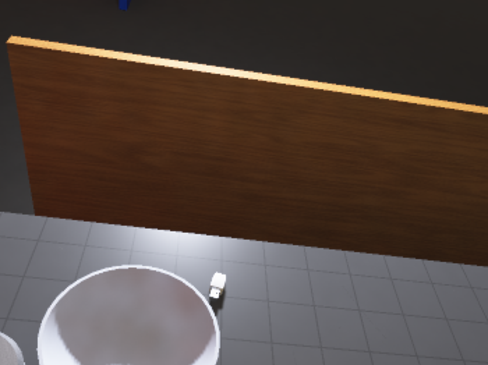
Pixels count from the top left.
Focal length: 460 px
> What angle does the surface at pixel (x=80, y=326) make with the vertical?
44°
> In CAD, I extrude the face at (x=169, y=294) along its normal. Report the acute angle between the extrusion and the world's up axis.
58°
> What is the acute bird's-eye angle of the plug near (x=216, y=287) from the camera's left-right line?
79°
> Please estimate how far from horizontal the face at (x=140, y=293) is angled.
53°
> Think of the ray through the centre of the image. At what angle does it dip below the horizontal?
38°
